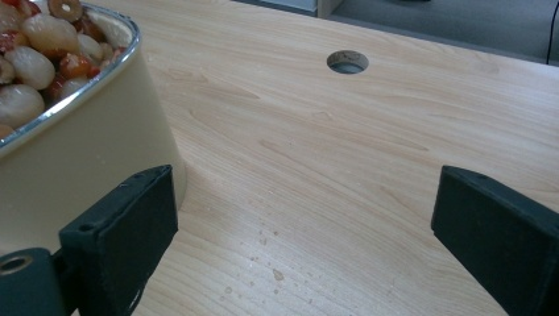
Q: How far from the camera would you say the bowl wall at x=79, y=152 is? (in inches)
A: About 5.4 inches.
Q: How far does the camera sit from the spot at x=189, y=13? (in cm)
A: 44.8 centimeters from the camera.
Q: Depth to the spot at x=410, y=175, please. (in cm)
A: Somewhere near 24.1 centimeters.
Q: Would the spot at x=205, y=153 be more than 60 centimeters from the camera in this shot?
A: No.
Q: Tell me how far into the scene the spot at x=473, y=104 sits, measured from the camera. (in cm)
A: I'd say 28.8 centimeters.
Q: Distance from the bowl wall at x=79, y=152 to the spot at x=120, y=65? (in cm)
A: Looks like 4.6 centimeters.
